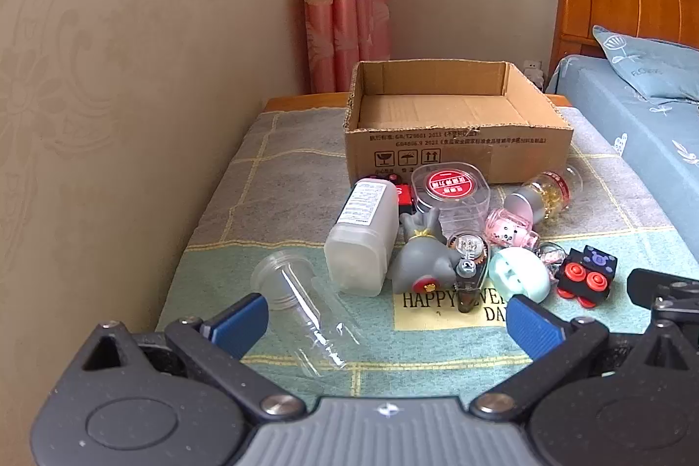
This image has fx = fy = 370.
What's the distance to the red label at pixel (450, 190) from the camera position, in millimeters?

Approximately 344 millimeters.

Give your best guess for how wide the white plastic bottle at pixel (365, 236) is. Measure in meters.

I'd say 0.05 meters.

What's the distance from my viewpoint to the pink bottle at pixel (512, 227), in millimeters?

It's 321 millimeters away.

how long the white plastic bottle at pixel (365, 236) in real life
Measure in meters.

I'd guess 0.10 meters.

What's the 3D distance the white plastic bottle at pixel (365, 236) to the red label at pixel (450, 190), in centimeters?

That's roughly 12 centimeters.

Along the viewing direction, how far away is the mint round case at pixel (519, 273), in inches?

It's about 11 inches away.

